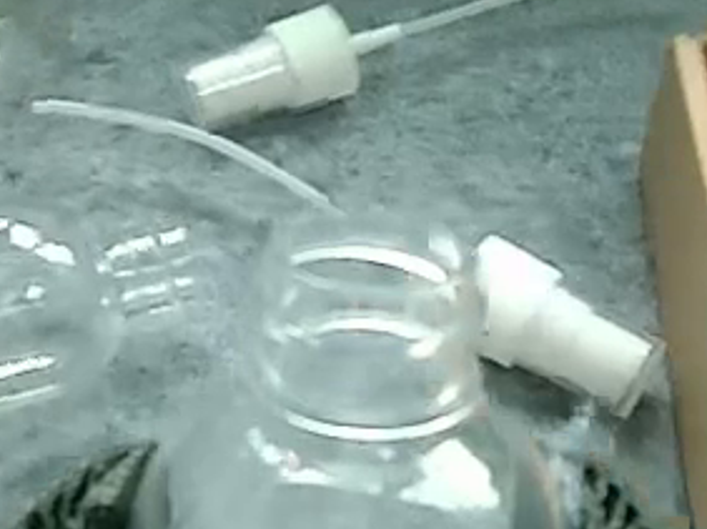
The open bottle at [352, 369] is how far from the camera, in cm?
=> Approximately 10.3 cm.
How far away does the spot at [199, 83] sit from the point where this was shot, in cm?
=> About 27.3 cm from the camera.
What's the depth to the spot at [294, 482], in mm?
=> It's 102 mm away.
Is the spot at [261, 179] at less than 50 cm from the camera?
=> yes
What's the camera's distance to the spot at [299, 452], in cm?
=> It's about 10.3 cm away.
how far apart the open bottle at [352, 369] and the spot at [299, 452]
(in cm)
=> 0.9 cm or so.
